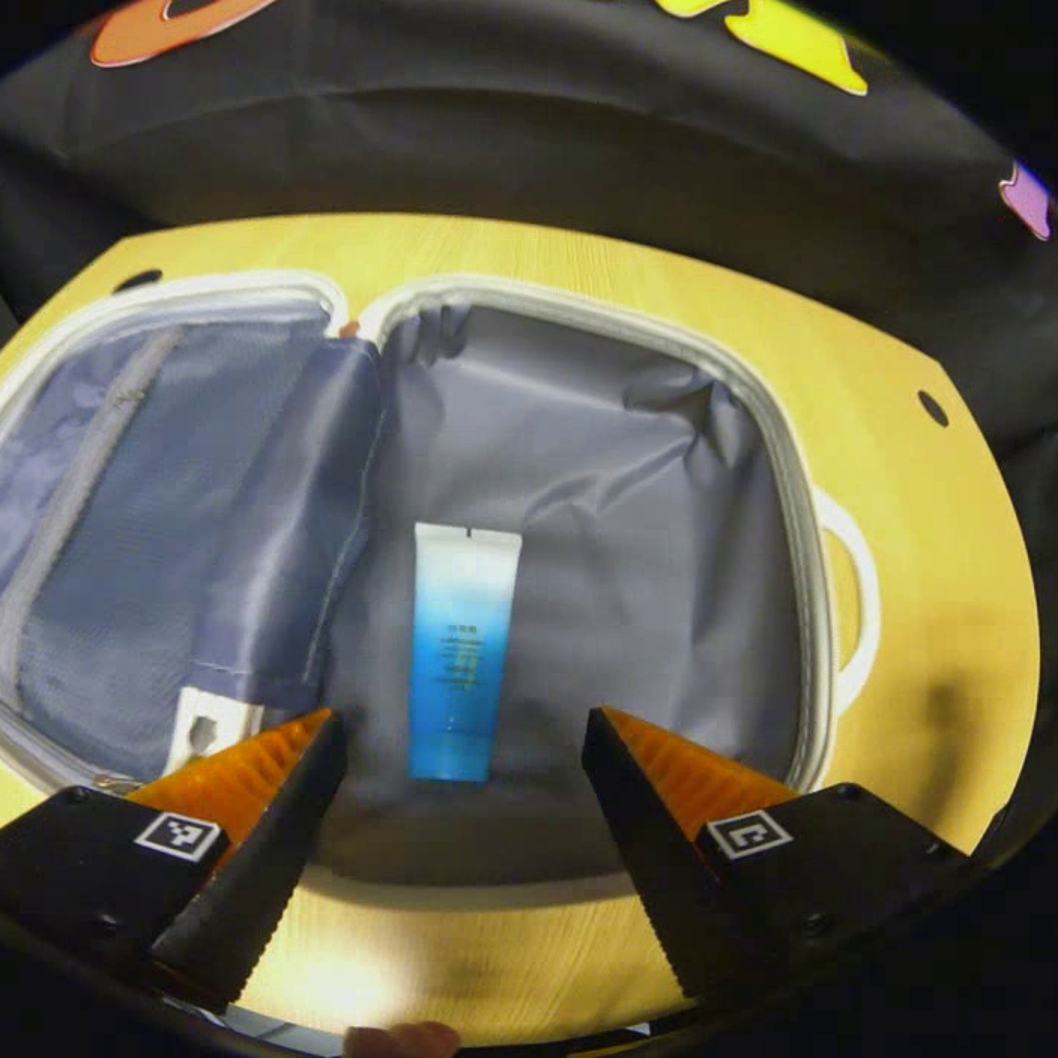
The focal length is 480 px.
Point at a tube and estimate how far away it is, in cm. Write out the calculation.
Pixel: (466, 556)
Endpoints: (412, 650), (504, 655)
Size in the image = √((504 − 412)² + (655 − 650)²) = 92 px
Actual size ≈ 3.4 cm
Depth = focal length × actual size / size in the image = 480 × 3.4 / 92 = 17.7 cm
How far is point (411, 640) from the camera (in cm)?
18.5
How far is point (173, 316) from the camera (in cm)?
21.1
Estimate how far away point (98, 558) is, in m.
0.153
